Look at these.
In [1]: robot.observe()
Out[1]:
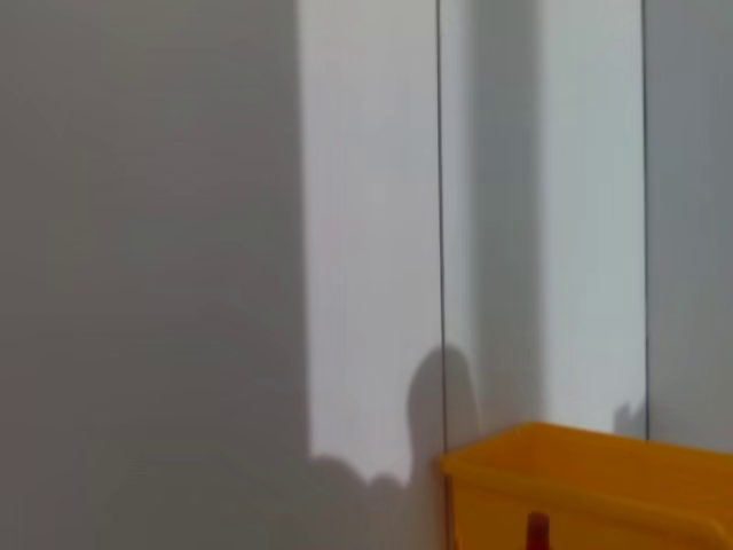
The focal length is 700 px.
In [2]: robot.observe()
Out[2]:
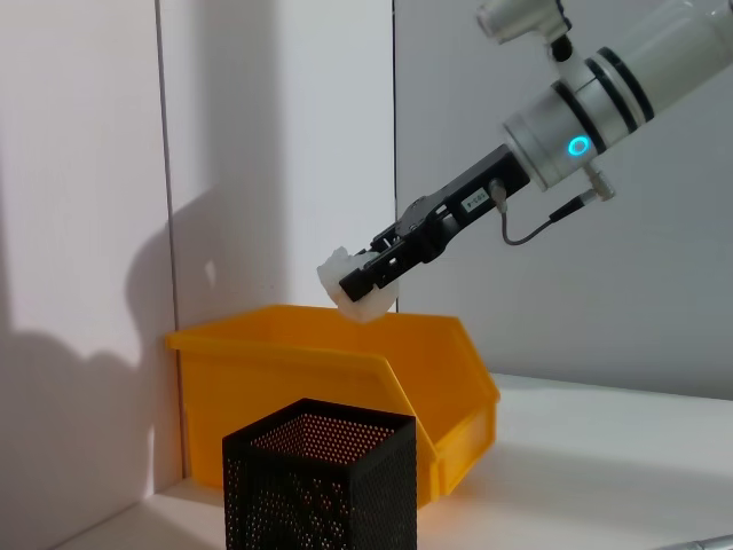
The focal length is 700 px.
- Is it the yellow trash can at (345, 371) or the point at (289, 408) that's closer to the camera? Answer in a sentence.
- Checking the yellow trash can at (345, 371) against the point at (289, 408), the one with less depth is the point at (289, 408).
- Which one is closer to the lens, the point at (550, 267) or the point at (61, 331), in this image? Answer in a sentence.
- Comparing how far the point at (550, 267) and the point at (61, 331) are from the camera, the nearer is the point at (61, 331).
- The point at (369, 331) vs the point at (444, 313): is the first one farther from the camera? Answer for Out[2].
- no
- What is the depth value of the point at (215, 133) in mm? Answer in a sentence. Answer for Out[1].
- The range from the camera to the point at (215, 133) is 356 millimeters.
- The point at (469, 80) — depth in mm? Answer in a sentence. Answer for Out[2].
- From the look of it, the point at (469, 80) is 826 millimeters from the camera.
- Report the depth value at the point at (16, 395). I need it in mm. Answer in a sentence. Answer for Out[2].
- The z-distance from the camera to the point at (16, 395) is 417 millimeters.
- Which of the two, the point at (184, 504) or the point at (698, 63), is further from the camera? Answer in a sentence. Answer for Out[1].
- Looking at the point at (184, 504) and the point at (698, 63), the one further back is the point at (698, 63).
